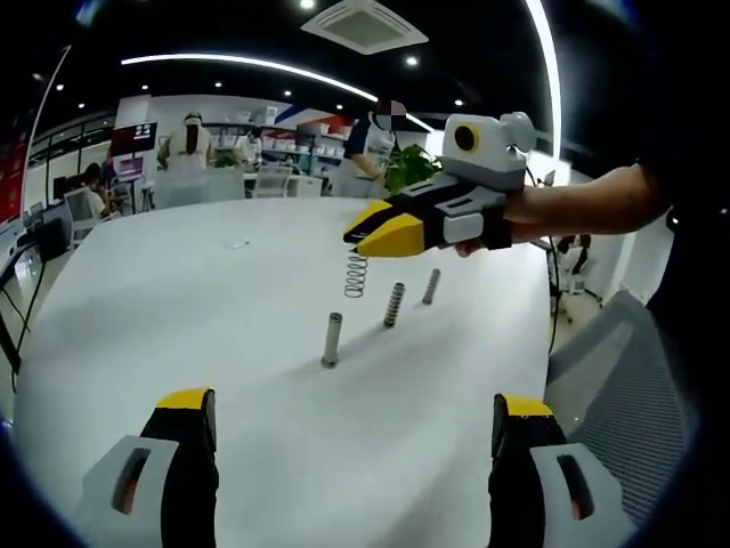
**Question:** how far away is the point at [420, 212] from the camera in this shot
**Answer:** The point at [420, 212] appears at a camera distance of 0.17m.

**Question:** Ranking the point at [299, 264] and the point at [332, 80] by distance from the camera, which comes out farther?
**Answer:** In this photo, of the point at [299, 264] and the point at [332, 80], the more distant one is the point at [332, 80].

**Question:** Between the point at [358, 401] and the point at [226, 103], what's closest to the camera?
**Answer:** Of the point at [358, 401] and the point at [226, 103], the one in front from the camera's view is the point at [358, 401].

**Question:** From the camera, how far is the point at [218, 112]?
**Answer:** By my estimate, the point at [218, 112] is 3.00m from the camera.

